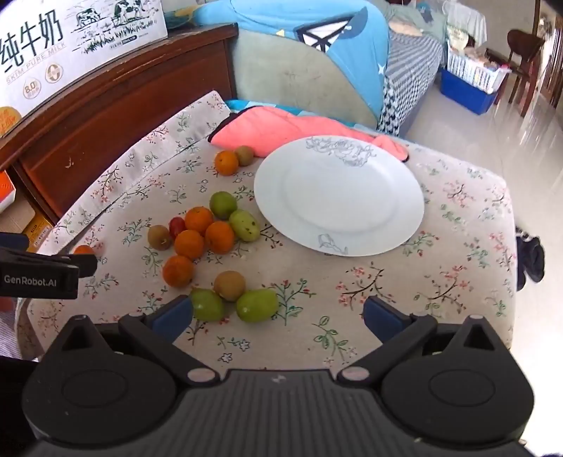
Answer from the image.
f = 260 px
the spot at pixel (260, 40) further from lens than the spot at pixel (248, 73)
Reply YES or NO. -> NO
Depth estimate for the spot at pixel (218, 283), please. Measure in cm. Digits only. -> 22.3
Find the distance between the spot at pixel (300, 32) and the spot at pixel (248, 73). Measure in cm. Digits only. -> 16.6
